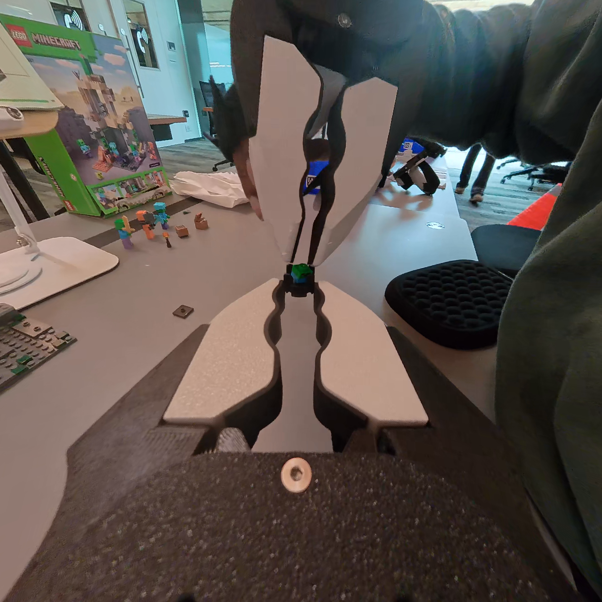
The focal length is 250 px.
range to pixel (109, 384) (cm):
21.6
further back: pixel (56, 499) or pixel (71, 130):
pixel (71, 130)
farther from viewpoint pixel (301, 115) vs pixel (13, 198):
pixel (13, 198)
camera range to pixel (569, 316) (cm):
17.9
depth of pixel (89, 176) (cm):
45.0
